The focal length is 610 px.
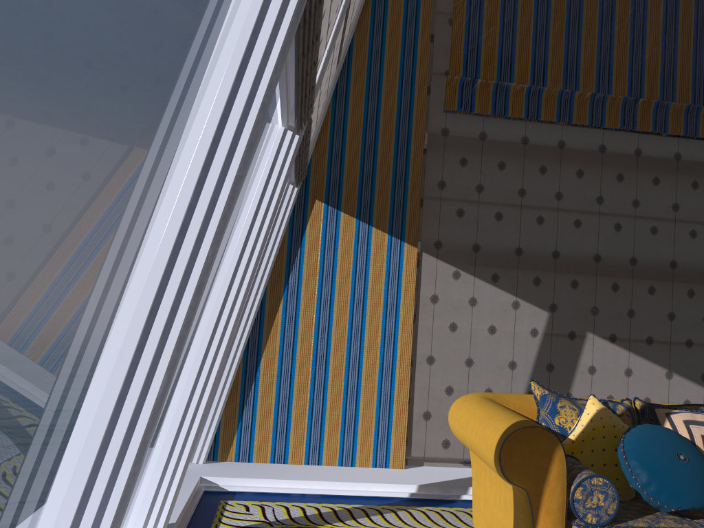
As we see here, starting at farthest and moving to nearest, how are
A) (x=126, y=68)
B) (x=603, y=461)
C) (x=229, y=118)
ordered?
(x=126, y=68)
(x=603, y=461)
(x=229, y=118)

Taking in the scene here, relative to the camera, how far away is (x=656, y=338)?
4957 mm

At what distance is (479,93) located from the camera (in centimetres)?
483

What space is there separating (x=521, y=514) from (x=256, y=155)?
18956mm

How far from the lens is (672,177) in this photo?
16.6 feet

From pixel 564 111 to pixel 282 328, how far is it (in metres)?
2.83

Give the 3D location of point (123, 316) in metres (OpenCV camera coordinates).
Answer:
(-2.13, 0.41, 5.38)

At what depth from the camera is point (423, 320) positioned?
474 cm

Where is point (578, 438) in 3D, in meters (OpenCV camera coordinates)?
(1.05, 0.83, 3.00)

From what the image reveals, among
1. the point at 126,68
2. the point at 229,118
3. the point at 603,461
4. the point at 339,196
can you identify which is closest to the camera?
the point at 229,118

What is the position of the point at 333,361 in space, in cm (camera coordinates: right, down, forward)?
(-24, 69, 461)

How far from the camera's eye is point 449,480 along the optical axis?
174 inches

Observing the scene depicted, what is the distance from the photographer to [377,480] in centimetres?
428

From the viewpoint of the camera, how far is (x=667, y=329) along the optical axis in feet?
16.3

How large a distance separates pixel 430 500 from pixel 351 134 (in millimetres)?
2751

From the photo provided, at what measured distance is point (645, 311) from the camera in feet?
16.3

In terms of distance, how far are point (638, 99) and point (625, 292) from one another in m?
1.57

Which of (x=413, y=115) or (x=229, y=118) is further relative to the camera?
(x=413, y=115)

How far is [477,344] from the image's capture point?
15.7 feet

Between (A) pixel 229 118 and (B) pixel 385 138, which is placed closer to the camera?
(A) pixel 229 118

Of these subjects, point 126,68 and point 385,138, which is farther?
point 126,68

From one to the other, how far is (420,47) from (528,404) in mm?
2915

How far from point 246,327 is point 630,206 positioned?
3224 millimetres
